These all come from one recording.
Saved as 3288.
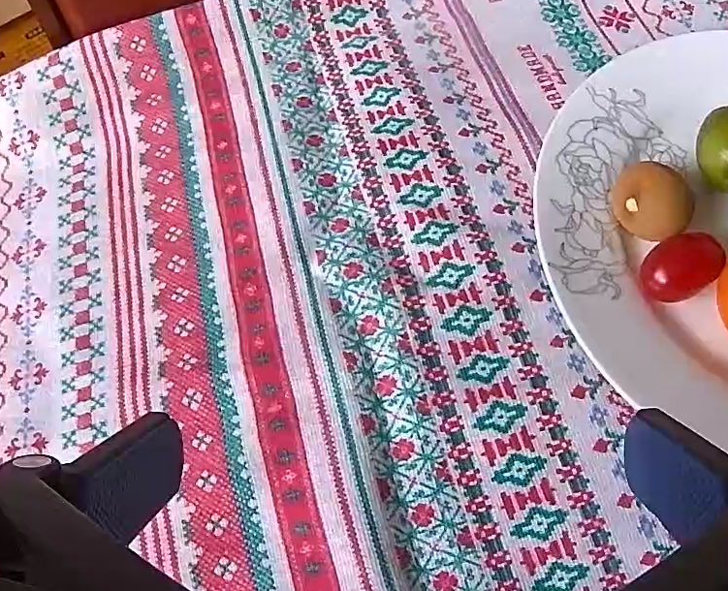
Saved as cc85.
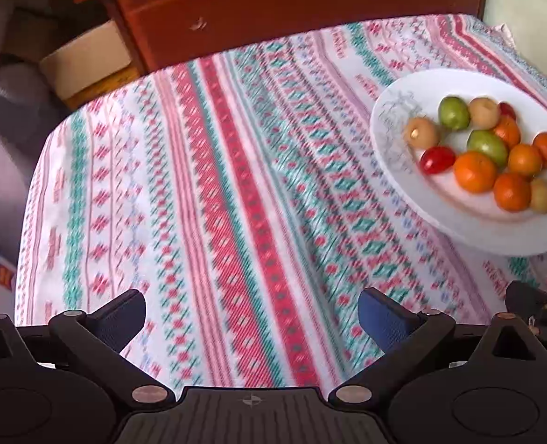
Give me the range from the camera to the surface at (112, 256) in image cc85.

around 24.1 cm

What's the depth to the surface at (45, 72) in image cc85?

around 36.6 cm

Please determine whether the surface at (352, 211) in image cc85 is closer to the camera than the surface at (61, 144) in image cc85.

yes

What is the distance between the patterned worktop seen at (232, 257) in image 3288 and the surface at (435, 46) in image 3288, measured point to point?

around 13.1 cm

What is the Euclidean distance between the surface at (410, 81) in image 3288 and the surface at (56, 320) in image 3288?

around 17.4 cm

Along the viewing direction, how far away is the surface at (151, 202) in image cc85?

around 26.7 cm

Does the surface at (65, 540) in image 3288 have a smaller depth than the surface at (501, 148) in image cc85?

yes

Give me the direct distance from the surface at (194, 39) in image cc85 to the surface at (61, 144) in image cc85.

around 17.6 cm

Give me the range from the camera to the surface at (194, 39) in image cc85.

around 29.7 cm

